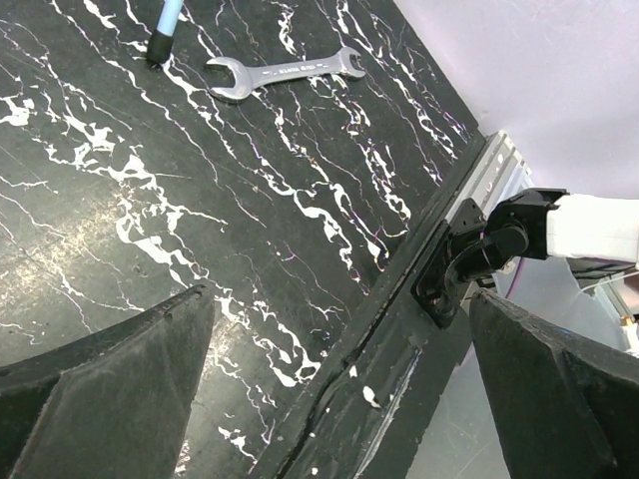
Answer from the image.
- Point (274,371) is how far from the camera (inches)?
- 15.2 in
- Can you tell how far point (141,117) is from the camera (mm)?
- 379 mm
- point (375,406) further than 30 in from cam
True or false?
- false
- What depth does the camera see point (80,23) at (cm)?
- 37.0 cm
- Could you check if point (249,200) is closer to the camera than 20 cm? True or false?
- false
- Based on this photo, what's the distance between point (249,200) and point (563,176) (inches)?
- 22.7 in
